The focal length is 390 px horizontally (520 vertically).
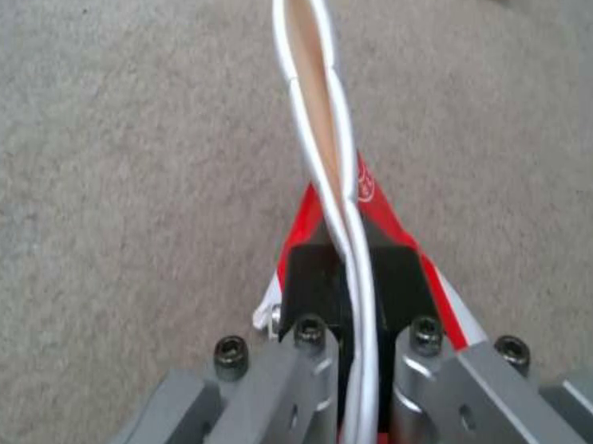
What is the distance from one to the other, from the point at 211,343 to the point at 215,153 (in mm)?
70

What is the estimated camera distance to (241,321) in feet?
0.490

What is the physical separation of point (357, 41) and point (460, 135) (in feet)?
0.252

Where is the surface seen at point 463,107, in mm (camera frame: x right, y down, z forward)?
(102, -53, 236)

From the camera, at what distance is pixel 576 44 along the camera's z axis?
29.4 cm

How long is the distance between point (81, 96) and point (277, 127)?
0.296ft

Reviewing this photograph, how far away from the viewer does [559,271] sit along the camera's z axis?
0.631 feet

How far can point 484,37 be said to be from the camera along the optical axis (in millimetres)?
275

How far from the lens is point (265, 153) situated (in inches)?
7.43

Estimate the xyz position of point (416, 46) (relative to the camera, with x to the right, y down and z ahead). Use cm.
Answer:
(7.9, -8.6, 25.5)

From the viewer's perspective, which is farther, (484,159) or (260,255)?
(484,159)

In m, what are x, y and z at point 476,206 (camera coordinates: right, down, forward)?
(0.095, -0.006, 0.202)

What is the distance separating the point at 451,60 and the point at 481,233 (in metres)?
0.105

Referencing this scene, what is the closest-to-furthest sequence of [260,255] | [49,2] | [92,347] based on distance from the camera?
[92,347], [260,255], [49,2]

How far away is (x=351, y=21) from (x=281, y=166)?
0.110 metres

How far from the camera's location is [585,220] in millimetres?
212

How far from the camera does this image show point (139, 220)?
0.526 ft

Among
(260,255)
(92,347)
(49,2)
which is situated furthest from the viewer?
(49,2)

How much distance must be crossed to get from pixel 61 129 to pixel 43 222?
3.6cm

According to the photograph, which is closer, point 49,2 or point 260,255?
point 260,255

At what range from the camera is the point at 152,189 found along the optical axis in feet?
0.550

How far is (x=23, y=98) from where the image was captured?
17.6 cm
